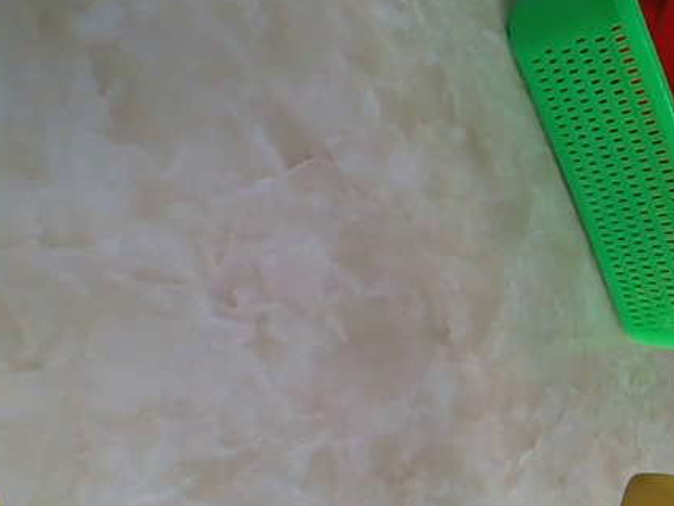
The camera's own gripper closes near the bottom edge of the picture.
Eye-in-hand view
### Along the gripper's forward direction, how far do the fingertips have left to the green basket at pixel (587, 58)? I need it in millimeters. No need to be exact. Leave out the unit.
356

### Tell me how to nudge the arm so it's aiming right at the green basket. I need it in millimeters. No need to be exact.
right by 181, up by 21

